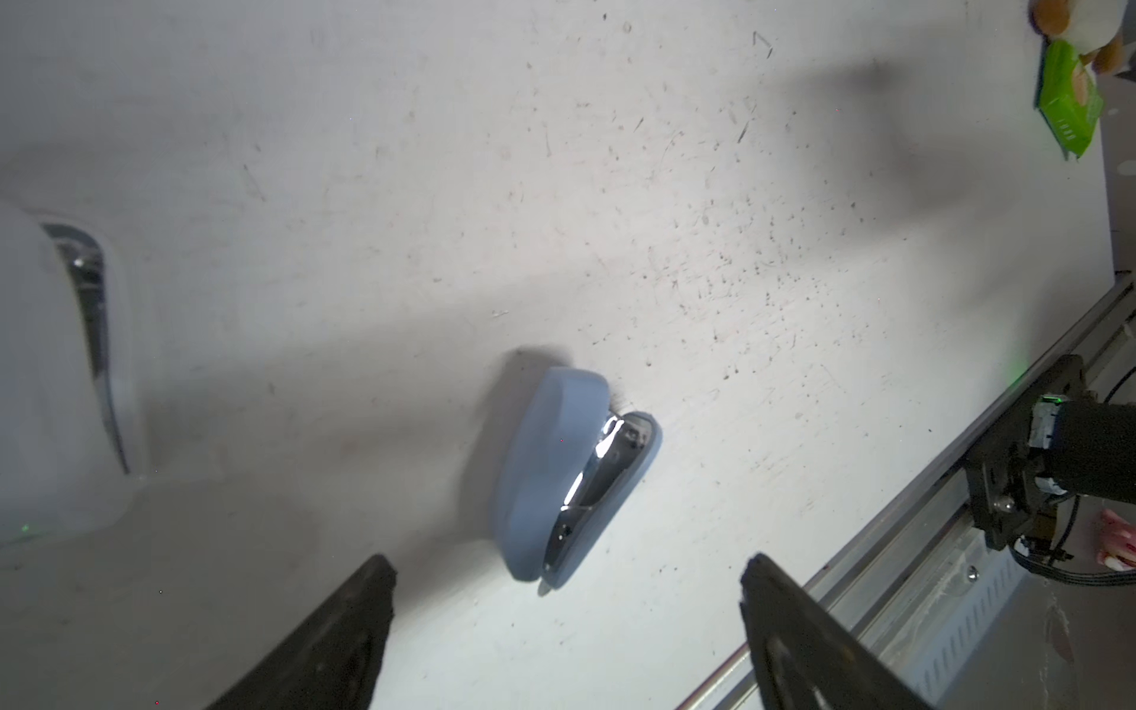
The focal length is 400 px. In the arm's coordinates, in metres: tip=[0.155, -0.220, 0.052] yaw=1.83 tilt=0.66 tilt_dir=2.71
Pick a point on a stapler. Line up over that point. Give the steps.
Stapler: at (571, 480)
Spot straight below the gripper: (524, 536)
Error right in the picture ≈ 0.013 m
Error up in the picture ≈ 0.015 m
Picture right, in the arm's axes = (cos(yaw), sin(yaw)) = (cos(1.83), sin(1.83)) = (-0.256, 0.967)
Picture up, in the arm's axes = (-sin(yaw), cos(yaw)) = (-0.967, -0.256)
Move = error right · picture right + error up · picture up = 0.013 · (-0.256, 0.967) + 0.015 · (-0.967, -0.256) = (-0.018, 0.009) m
Goal = tip + move = (0.155, -0.220) + (-0.018, 0.009) = (0.137, -0.211) m
Distance to move = √((-0.018)² + 0.009²) = 0.02012 m
Lined up before moving (within 0.02 m)? 0.02012 ≥ 0.02, so no
